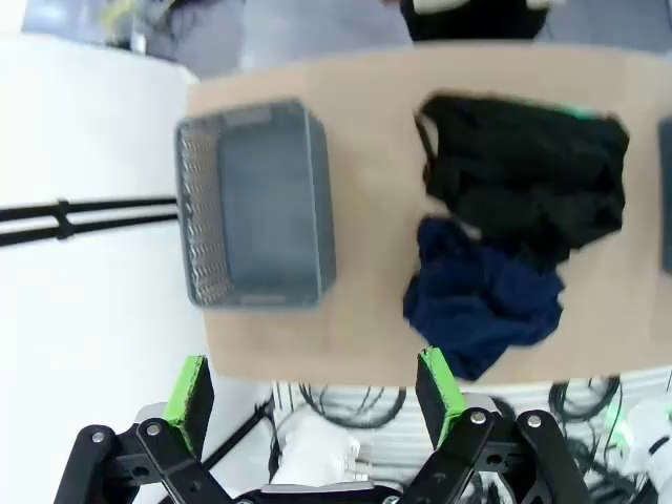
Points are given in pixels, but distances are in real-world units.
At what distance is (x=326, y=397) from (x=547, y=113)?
720mm

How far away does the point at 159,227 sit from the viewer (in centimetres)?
102.2

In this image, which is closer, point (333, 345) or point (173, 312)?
point (333, 345)

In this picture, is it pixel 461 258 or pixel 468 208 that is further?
pixel 461 258

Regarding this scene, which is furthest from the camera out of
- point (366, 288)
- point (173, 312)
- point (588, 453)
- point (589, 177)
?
point (173, 312)

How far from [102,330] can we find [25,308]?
0.20m

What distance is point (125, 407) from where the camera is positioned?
76.3 centimetres

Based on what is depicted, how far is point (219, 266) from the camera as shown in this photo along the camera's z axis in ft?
2.16

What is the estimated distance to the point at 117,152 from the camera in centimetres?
102.1

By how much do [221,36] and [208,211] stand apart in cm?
138.0

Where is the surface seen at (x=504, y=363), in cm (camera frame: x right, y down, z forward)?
(29.1, 18.8, 59.6)

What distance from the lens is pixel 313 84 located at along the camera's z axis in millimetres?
604

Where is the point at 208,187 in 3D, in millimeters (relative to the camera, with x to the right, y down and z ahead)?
(-221, -117, 627)

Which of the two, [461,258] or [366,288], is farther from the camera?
[366,288]

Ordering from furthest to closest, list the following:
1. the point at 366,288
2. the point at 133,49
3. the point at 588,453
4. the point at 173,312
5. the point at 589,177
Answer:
the point at 133,49 → the point at 173,312 → the point at 588,453 → the point at 366,288 → the point at 589,177

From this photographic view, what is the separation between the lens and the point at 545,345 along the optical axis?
573mm

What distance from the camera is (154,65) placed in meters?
1.39

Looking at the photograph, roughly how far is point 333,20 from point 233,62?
0.49 metres

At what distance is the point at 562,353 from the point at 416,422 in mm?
378

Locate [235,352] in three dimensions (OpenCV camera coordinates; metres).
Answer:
(-0.198, 0.191, 0.716)

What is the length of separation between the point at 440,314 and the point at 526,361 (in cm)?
20.7

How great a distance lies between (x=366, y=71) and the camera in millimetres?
579

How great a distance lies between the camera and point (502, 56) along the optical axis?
52.1 centimetres
